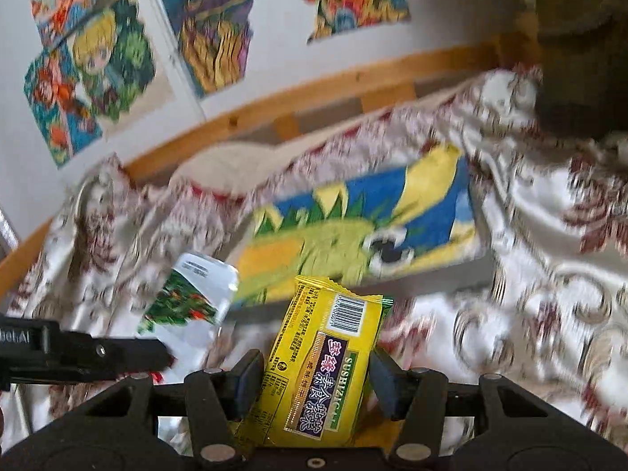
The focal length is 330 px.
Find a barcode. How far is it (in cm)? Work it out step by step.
Pixel: (348, 311)
Edges: (331, 311), (362, 319)
Apparent span = √((362 - 331)² + (319 - 311)²) = 32 px
Physical span ≈ 1.5 cm
Depth = focal length × physical span / apparent span = 330 × 1.5 / 32 = 15.5 cm
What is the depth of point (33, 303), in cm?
37.1
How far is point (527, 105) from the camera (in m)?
0.36
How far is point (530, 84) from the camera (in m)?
0.37
